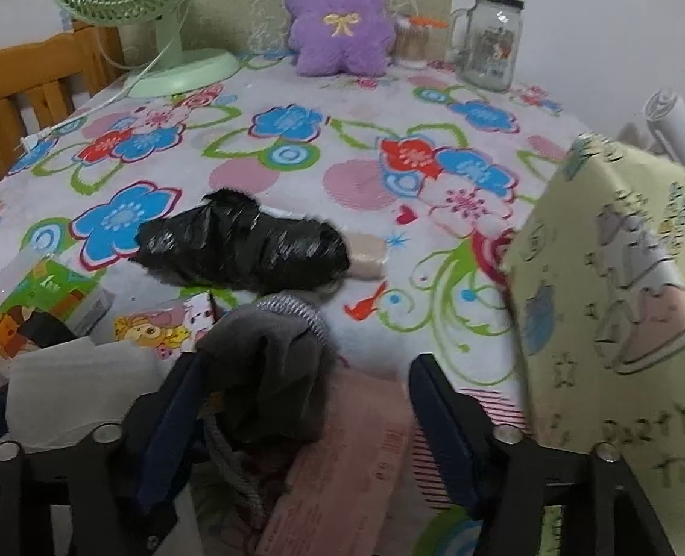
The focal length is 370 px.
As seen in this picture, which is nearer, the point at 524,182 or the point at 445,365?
the point at 445,365

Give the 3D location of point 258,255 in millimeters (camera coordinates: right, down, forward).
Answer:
(-36, -10, 155)

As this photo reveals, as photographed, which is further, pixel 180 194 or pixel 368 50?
pixel 368 50

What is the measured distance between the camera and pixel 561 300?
0.430ft

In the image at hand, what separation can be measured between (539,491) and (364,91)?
0.424 metres

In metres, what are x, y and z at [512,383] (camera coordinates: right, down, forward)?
(0.083, 0.051, 0.161)

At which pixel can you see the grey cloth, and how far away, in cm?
(274, 370), 11.1 cm

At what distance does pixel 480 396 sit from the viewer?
15.7 centimetres

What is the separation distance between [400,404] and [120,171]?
284mm

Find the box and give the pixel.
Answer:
[659, 334]

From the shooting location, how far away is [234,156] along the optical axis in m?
0.283

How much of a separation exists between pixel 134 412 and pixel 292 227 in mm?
98

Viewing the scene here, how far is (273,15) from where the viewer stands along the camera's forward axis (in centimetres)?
47.8

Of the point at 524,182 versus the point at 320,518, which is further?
the point at 524,182

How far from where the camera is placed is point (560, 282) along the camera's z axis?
13.3 centimetres

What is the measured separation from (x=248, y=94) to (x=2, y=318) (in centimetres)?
34.9

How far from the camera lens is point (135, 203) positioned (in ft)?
0.783

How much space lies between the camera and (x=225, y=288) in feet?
0.623

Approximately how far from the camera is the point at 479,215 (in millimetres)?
244
